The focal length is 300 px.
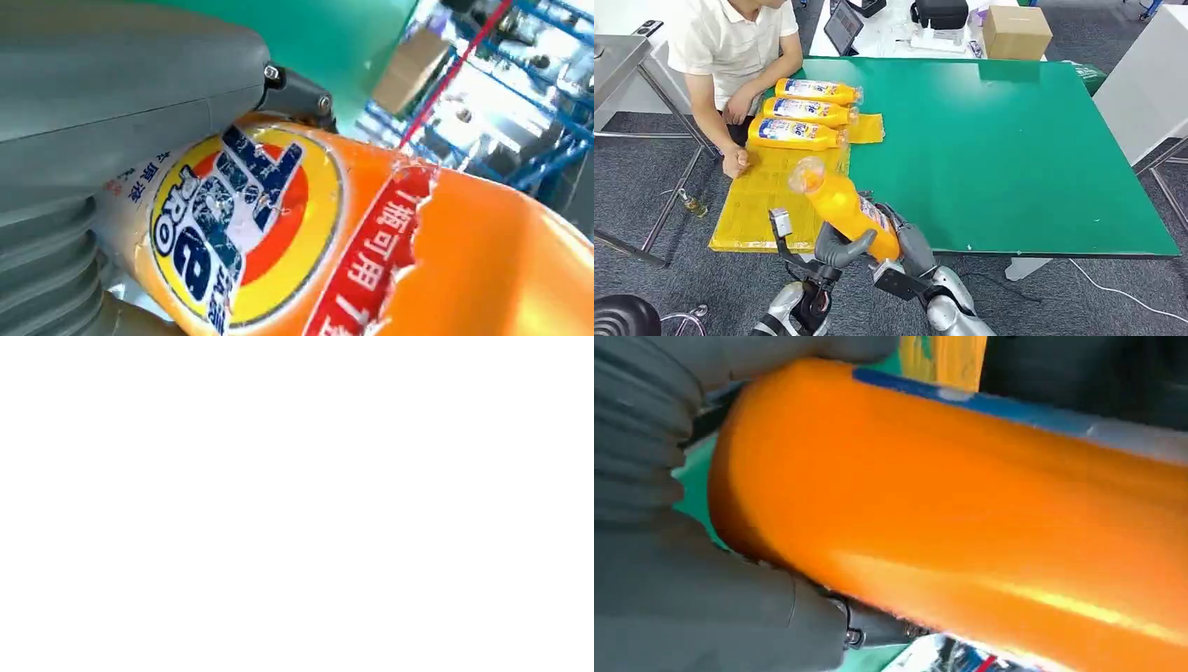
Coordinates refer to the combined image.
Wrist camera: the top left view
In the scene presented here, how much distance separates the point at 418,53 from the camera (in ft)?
2.838

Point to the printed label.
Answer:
(238,224)
